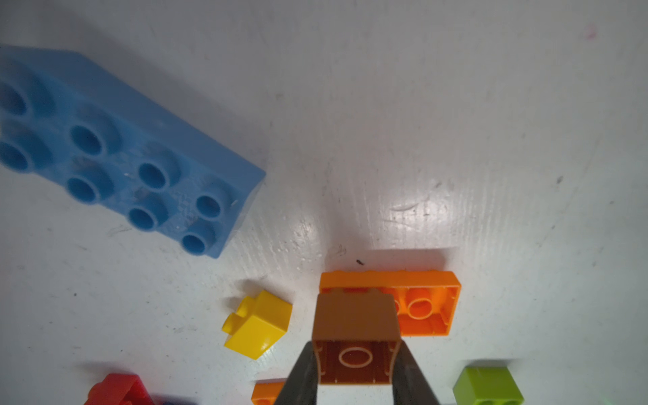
Please work out how wide the yellow brick near (255, 326) is. approx. 2.7 centimeters
